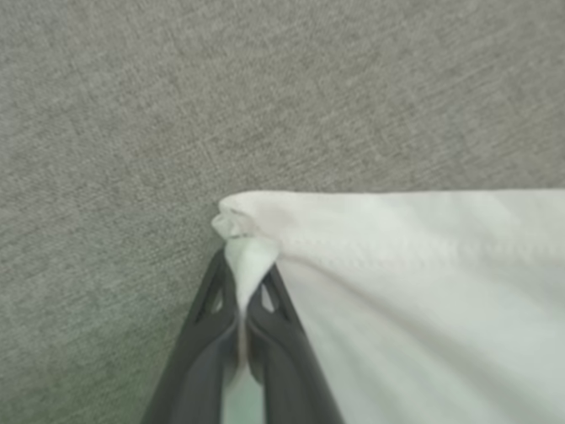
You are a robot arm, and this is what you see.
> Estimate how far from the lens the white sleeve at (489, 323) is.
99 mm
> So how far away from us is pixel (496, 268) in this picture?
101 mm
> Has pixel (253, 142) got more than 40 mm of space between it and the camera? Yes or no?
yes
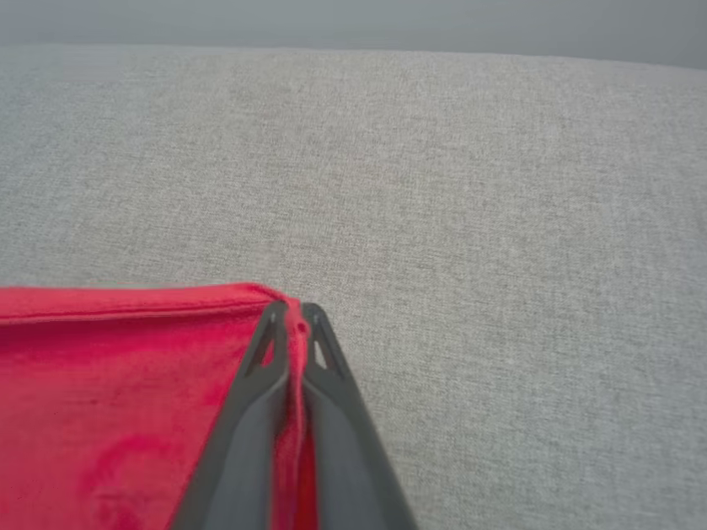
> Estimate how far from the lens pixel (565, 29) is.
445 mm
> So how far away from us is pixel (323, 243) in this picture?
203 mm
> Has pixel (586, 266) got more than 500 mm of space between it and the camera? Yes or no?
no
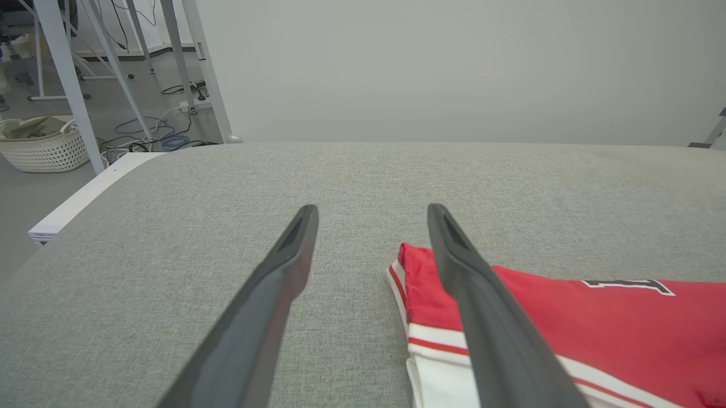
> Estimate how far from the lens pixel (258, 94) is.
640 mm
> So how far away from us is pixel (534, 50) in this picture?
546 mm
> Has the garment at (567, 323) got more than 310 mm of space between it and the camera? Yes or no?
no
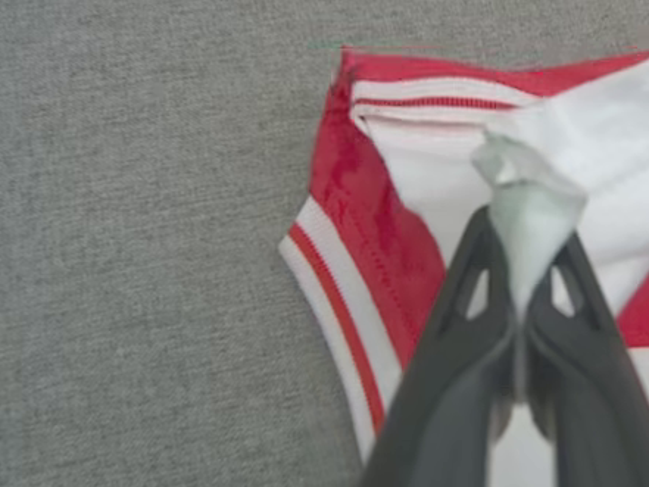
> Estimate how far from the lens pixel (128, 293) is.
202 mm
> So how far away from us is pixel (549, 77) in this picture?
201 mm
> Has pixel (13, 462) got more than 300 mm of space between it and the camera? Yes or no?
no
